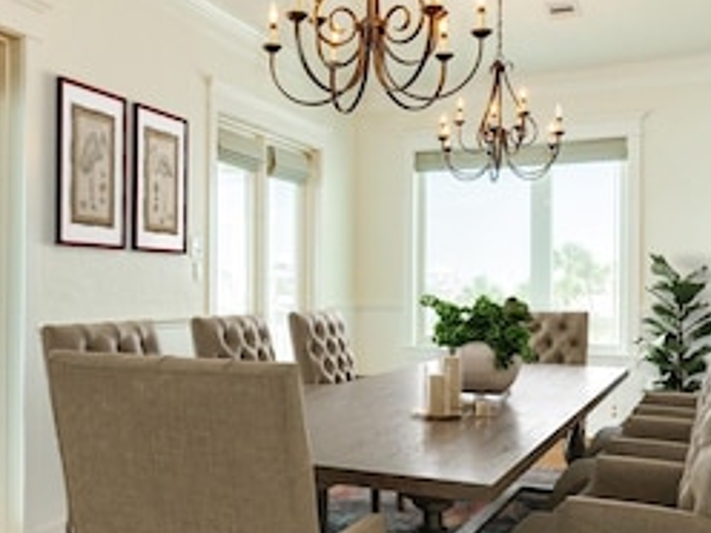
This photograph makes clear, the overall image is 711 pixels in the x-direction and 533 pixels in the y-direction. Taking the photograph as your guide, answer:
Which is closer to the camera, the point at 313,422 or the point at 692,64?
the point at 313,422

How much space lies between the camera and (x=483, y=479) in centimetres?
188

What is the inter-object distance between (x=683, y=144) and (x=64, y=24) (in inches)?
171

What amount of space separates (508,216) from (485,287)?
58 cm

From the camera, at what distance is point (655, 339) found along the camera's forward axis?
242 inches

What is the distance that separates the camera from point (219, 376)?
1.57 meters

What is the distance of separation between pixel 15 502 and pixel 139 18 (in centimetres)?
240

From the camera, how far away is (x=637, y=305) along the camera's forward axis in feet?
20.3

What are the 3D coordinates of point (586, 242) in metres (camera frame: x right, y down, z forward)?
(1.67, -0.17, 6.43)

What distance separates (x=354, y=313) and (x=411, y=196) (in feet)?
3.51

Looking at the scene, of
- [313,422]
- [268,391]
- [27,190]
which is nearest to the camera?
[268,391]

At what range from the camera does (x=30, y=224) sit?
3.39 metres

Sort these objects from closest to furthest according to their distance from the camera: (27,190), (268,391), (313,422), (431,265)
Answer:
(268,391), (313,422), (27,190), (431,265)

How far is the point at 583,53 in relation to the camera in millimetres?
5895

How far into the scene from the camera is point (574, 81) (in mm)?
6374

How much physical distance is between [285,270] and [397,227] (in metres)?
1.20

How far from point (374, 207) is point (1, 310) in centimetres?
402

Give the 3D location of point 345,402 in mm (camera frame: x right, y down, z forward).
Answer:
(-46, 487, 3009)

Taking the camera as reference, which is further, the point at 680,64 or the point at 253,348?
the point at 680,64

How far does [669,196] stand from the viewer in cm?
616

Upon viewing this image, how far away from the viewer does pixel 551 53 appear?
19.2ft

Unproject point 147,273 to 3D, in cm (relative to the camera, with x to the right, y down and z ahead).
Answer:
(-107, 4, 423)

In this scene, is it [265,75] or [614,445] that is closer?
[614,445]
